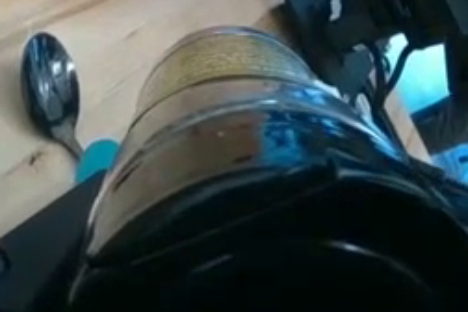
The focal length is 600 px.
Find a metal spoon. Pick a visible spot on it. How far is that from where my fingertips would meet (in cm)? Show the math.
Where the fingertips would meet: pixel (249, 196), depth: about 11.0 cm
Metal spoon: pixel (47, 65), depth: about 28.8 cm
Forward = object depth - fingertip depth = 28.8 - 11.0 = 17.8 cm
Right of the fingertips: about -8.0 cm
Down from the fingertips: about -3.1 cm
Straight-line distance = sqrt(forward^2 + right^2 + down^2) = sqrt(17.8^2 + (-8.0)^2 + (-3.1)^2) = 19.8 cm
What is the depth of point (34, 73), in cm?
28.4
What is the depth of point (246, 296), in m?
0.064
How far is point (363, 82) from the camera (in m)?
0.574
